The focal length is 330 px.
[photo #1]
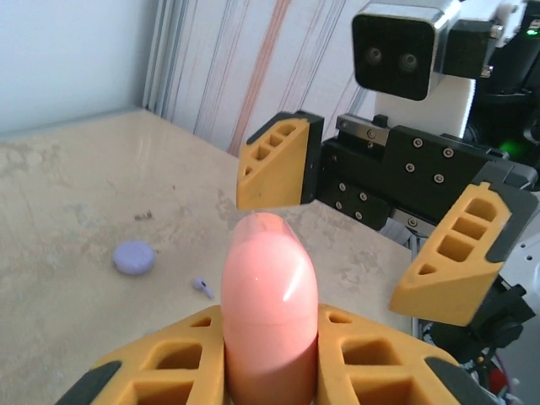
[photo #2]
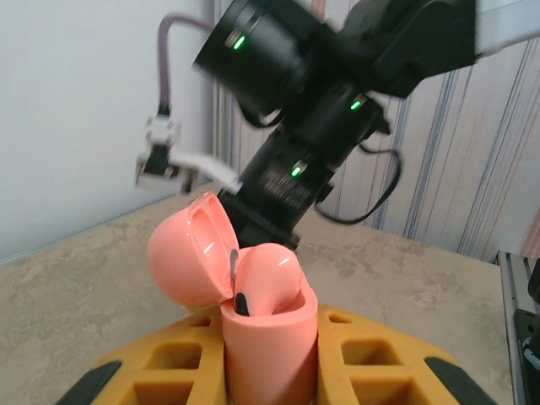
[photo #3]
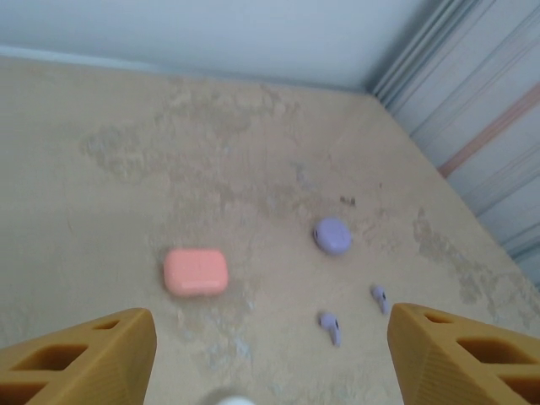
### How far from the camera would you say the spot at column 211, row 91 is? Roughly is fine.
0.52 metres.

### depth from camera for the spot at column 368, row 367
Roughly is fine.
0.34 metres.

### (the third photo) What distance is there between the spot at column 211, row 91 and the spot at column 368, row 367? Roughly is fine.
0.44 metres.

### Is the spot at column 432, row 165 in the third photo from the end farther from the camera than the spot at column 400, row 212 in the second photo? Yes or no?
No.

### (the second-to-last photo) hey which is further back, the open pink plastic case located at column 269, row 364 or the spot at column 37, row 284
The spot at column 37, row 284.

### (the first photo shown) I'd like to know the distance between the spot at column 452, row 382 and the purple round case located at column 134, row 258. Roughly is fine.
0.40 metres.

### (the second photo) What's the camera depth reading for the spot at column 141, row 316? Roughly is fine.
0.45 metres.

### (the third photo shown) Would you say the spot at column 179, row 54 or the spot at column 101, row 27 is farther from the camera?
The spot at column 179, row 54.

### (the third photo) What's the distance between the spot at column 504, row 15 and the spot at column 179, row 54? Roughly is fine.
0.63 metres.

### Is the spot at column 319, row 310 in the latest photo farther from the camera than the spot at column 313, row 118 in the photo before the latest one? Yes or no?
Yes.

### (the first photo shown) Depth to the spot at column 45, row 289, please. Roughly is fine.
0.35 metres.

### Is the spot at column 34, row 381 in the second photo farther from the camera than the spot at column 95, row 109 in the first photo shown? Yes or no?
No.

